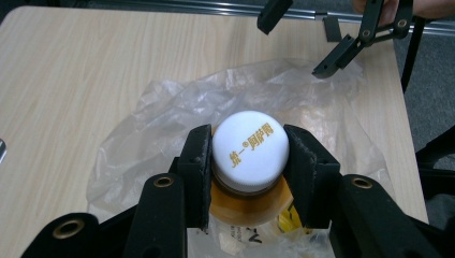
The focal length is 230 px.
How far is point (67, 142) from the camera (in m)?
0.288
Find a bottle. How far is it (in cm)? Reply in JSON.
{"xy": [251, 196], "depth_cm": 9.7}
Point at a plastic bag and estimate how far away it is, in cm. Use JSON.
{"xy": [272, 87], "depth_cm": 27.3}
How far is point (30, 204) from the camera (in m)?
0.262
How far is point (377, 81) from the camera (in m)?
0.306
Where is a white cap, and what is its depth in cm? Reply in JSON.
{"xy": [250, 143], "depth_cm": 9.2}
